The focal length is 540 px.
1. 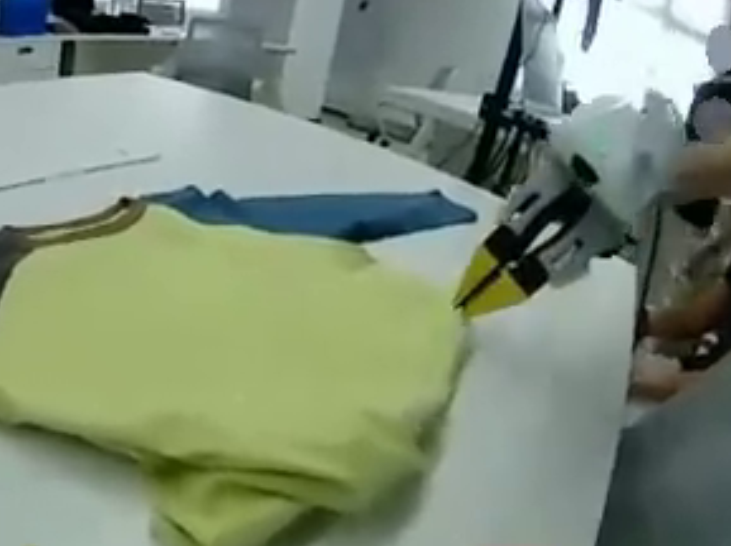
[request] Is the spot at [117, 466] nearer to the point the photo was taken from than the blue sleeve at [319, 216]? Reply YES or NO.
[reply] YES
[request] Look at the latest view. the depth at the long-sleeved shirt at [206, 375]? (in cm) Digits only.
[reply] 26.8
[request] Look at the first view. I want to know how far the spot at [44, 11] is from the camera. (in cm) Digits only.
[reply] 206.8
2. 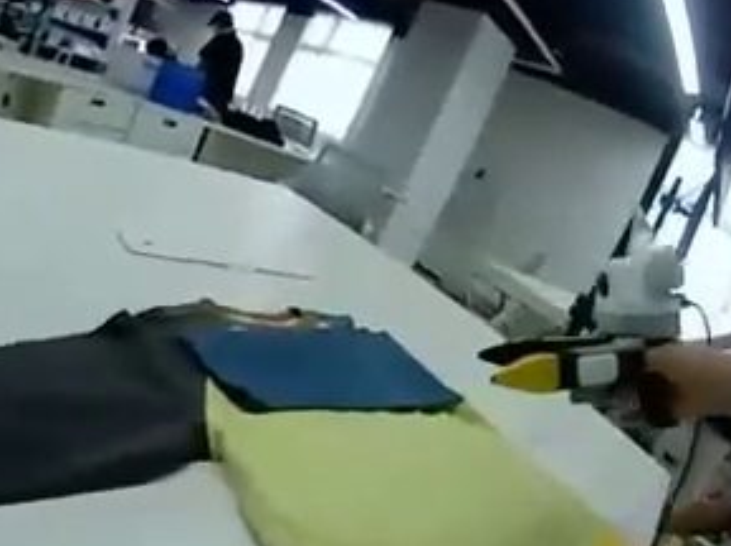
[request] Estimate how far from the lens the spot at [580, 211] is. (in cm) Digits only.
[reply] 492.8
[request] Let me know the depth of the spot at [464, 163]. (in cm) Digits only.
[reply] 507.9
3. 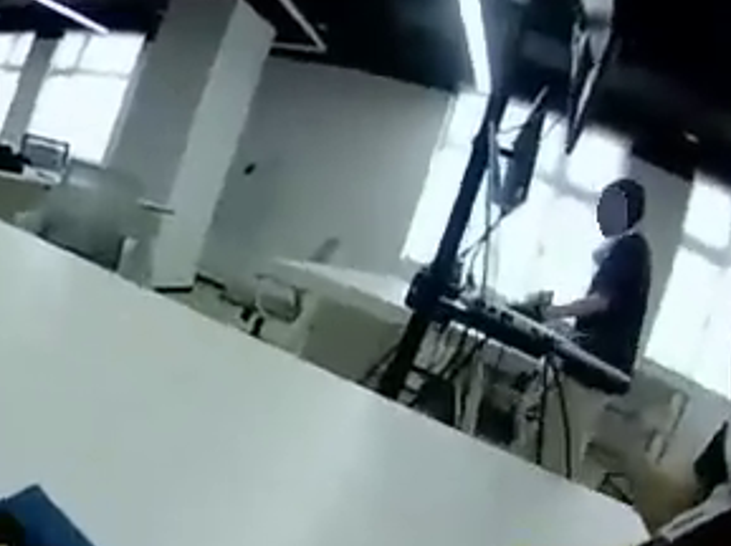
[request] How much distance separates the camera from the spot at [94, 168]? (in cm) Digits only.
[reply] 259.8
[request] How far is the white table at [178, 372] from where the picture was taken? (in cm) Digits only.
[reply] 44.9
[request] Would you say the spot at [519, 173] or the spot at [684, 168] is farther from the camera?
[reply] spot at [684, 168]
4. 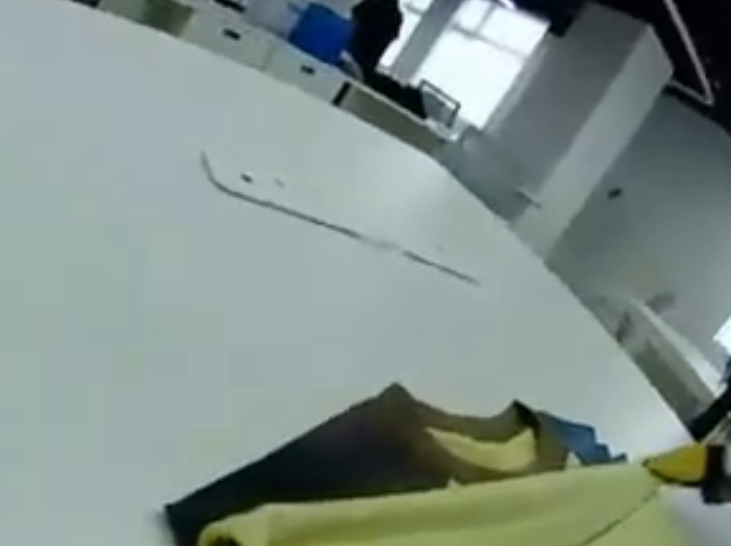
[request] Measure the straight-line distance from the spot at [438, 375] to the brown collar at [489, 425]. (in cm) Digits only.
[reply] 4.4
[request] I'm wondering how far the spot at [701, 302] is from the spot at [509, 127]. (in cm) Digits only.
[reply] 231.9
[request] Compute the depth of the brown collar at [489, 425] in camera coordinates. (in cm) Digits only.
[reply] 27.7
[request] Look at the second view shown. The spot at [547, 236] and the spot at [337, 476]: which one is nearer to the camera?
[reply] spot at [337, 476]
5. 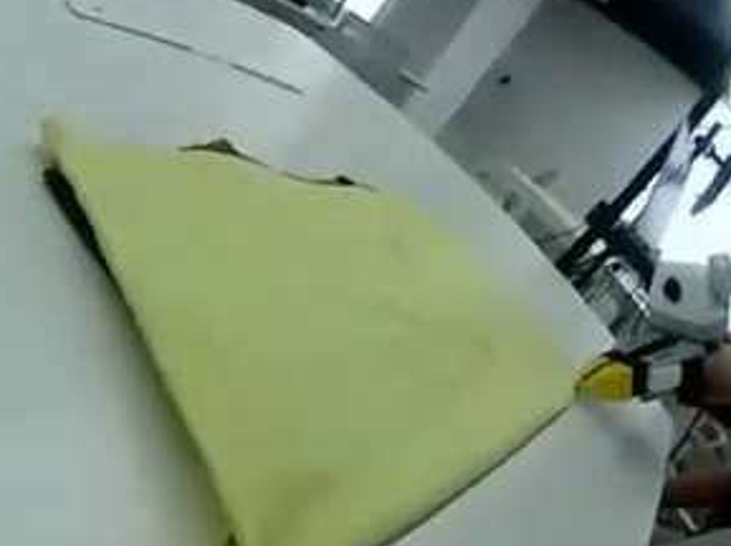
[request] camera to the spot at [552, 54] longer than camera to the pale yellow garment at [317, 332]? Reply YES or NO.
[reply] YES
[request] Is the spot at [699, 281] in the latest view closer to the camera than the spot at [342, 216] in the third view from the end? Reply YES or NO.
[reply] YES
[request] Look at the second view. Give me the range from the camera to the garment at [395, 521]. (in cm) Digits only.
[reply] 32.5
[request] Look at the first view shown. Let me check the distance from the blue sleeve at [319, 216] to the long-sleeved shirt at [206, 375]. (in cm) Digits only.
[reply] 29.2
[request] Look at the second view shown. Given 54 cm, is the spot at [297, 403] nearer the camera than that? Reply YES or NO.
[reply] YES
